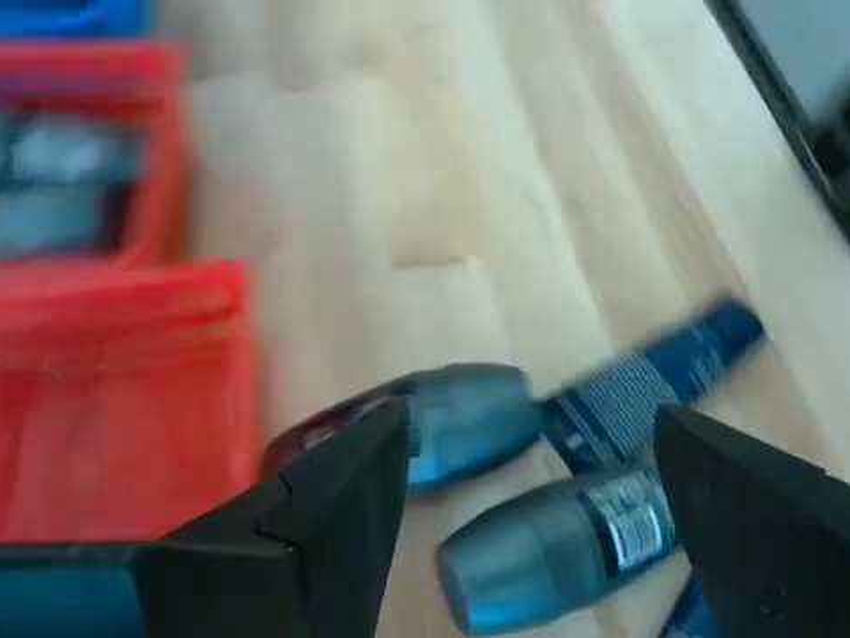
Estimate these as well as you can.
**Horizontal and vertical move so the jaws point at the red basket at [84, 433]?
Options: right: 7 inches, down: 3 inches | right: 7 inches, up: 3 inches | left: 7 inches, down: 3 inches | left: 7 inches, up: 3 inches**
left: 7 inches, down: 3 inches

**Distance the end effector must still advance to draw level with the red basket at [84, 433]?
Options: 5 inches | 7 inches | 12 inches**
5 inches

